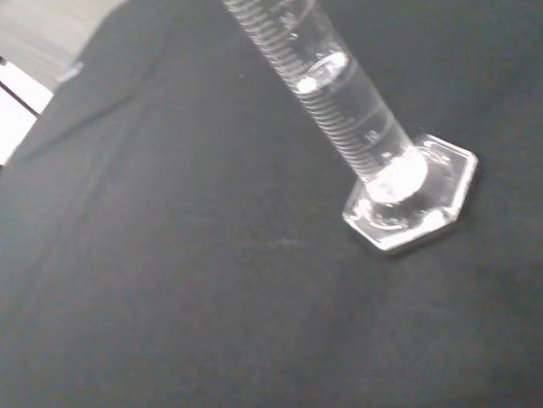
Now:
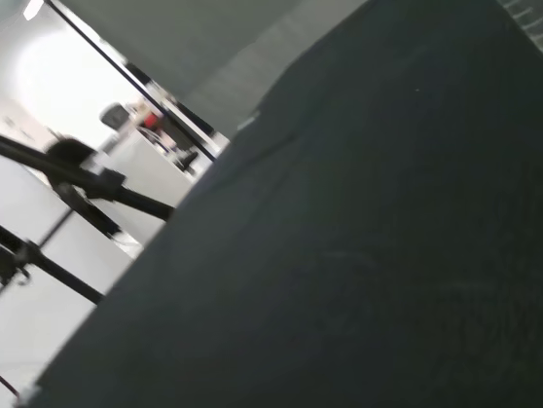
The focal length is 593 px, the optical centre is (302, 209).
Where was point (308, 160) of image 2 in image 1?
[146, 127]
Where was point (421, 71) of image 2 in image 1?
[242, 54]
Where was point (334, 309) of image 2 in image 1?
[190, 260]
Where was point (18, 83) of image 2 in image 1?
out of view
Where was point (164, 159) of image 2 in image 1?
out of view
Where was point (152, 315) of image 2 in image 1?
[5, 273]
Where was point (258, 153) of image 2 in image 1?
[89, 113]
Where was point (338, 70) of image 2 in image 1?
[162, 34]
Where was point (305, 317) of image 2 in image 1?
[166, 268]
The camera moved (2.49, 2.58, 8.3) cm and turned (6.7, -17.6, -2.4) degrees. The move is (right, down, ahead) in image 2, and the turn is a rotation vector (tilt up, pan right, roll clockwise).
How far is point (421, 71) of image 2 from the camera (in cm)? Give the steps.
Match in image 1: (242, 54)
Lens distortion: small
Corrected for the turn = (242, 54) rotated by (-6.7, 17.6, 2.4) degrees = (431, 126)
Disparity in y = 126 − 71 = 55 px
Pixels from centre = 126 − 209 = -83 px
Depth = (focal length × move down − pixels from centre × move ahead) ÷ disparity = (593 × 2.58 − (-83) × 8.3) ÷ 55 = (1529.94 − (-688.9)) ÷ 55 = 2218.84 ÷ 55 = 40.3 cm
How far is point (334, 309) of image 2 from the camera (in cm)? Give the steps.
Match in image 1: (190, 260)
Lens distortion: small
Corrected for the turn = (190, 260) rotated by (-6.7, 17.6, 2.4) degrees = (370, 330)
Disparity in x = 370 − 334 = 36 px
Pixels from centre = 370 − 302 = 68 px
Depth = (focal length × move right − pixels from centre × move ahead) ÷ disparity = (593 × 2.49 − 68 × 8.3) ÷ 36 = (1476.57 − 564.4) ÷ 36 = 912.17 ÷ 36 = 25.3 cm
